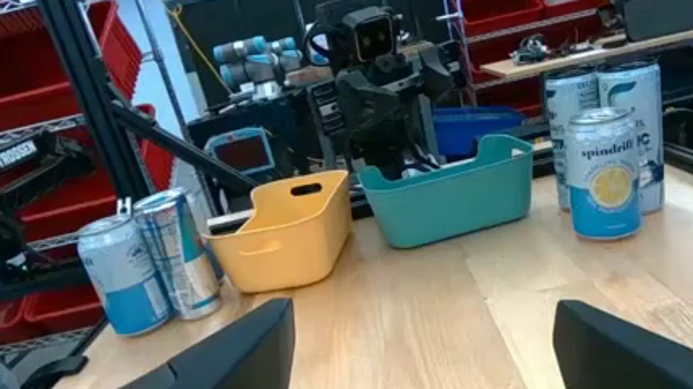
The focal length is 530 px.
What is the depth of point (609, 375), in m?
0.09
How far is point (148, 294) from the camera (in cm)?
54.9
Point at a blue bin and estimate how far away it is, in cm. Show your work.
Pixel: (434, 206)
Opposite edges: (373, 211), (531, 170)
Size in pixels = sqrt((531 - 373)^2 + (211 - 170)^2) = 163 px
Real size: about 18.7 cm
Depth = focal length * real size / size in pixels = 530 * 18.7 / 163 = 60.8 cm
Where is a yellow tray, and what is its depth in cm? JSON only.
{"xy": [280, 255], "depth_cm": 56.4}
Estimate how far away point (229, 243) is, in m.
0.56
